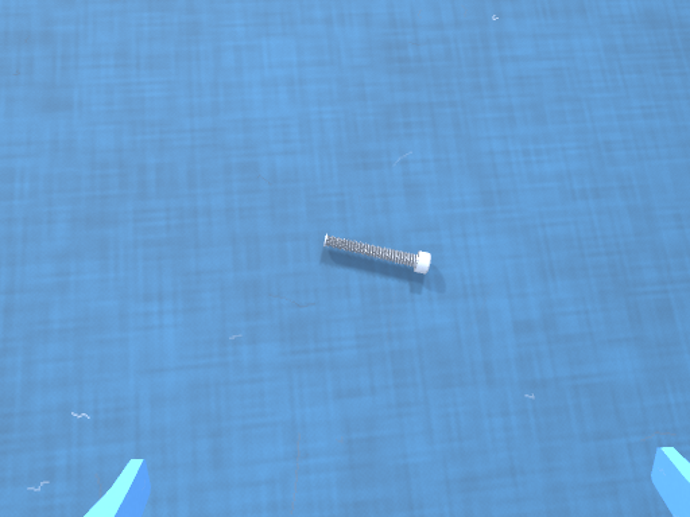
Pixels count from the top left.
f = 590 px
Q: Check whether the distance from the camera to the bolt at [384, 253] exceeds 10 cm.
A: Yes
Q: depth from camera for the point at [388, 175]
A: About 22.6 cm
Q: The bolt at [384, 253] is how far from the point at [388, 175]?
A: About 3.4 cm
